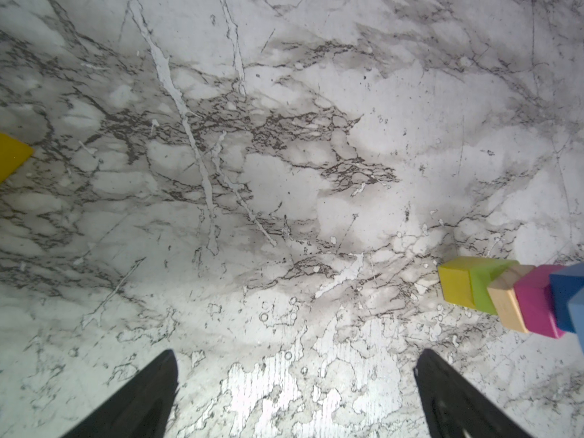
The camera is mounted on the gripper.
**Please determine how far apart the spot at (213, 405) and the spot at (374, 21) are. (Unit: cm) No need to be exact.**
30 cm

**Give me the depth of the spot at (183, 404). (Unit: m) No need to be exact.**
0.15 m

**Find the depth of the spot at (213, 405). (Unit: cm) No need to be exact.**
15 cm

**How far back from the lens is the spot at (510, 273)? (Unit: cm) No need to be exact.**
16 cm

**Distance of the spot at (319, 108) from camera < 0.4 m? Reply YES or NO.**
YES

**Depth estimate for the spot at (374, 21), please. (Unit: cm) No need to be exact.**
21 cm

